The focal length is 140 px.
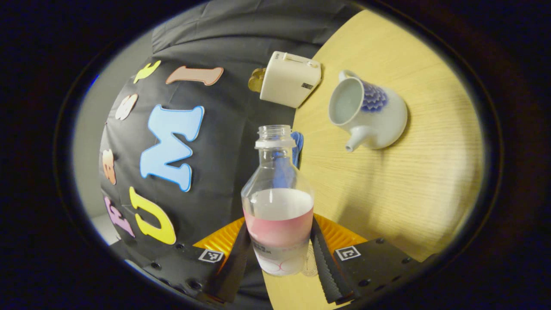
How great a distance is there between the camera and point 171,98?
1.498 ft

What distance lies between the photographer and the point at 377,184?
143 mm

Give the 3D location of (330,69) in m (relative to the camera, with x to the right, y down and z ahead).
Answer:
(0.167, -0.300, 0.312)

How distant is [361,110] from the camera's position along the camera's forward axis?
101mm

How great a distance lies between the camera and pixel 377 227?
0.116m

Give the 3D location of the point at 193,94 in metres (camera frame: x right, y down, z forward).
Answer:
(-0.371, -0.320, 0.480)

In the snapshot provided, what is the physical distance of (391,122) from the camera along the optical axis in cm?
9.9

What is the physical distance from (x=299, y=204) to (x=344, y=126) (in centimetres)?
10.1

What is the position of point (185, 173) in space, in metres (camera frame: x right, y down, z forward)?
(-0.367, 0.077, 0.470)

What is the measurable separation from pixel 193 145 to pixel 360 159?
1.811 ft

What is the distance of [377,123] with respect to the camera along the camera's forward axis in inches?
4.13

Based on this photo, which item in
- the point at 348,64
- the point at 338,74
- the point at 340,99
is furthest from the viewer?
the point at 338,74

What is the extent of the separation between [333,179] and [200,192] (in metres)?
0.497

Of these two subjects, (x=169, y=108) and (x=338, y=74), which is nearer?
(x=338, y=74)

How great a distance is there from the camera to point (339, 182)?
0.750 ft

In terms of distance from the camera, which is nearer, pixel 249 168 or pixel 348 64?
pixel 348 64

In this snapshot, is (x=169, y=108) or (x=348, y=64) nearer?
(x=348, y=64)

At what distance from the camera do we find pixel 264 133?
10.1 centimetres

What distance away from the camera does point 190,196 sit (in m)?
0.477

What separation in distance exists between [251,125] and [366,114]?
478 mm

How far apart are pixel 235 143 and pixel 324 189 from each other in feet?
1.271

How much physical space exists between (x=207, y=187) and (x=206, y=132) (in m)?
0.249

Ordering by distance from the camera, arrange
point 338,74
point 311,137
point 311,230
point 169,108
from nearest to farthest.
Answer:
point 311,230 < point 338,74 < point 311,137 < point 169,108
